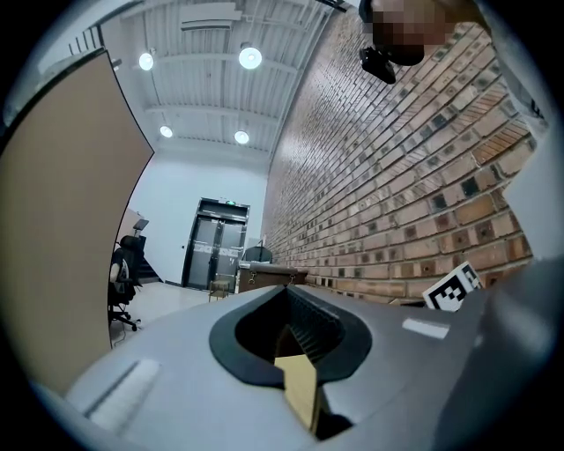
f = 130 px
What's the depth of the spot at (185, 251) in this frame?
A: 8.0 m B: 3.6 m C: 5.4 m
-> B
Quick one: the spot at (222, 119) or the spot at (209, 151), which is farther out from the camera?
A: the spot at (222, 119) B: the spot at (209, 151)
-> B
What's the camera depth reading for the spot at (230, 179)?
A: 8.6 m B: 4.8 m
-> B
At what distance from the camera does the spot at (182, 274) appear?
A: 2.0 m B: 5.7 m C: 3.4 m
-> C
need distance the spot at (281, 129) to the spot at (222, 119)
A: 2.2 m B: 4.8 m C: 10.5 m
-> A
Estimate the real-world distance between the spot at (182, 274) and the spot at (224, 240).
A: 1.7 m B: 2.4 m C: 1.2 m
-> A
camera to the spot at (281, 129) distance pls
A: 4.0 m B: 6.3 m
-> A
